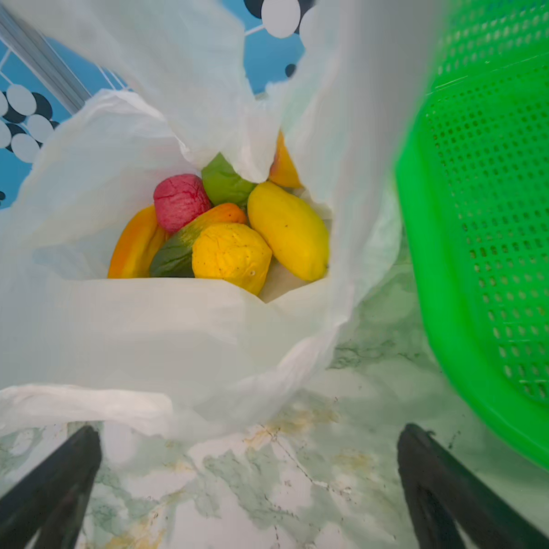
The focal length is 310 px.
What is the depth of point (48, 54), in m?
0.547
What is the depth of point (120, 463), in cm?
28.3
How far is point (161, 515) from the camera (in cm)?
24.7
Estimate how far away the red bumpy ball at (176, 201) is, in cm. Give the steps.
Actual span ≈ 5.7 cm
Opposite edges: (156, 215), (202, 184)
Span in pixels = √((202 − 156)² + (215 − 184)²) = 55 px
Depth = focal length × actual span ÷ span in pixels = 310 × 5.7 ÷ 55 = 32.1 cm
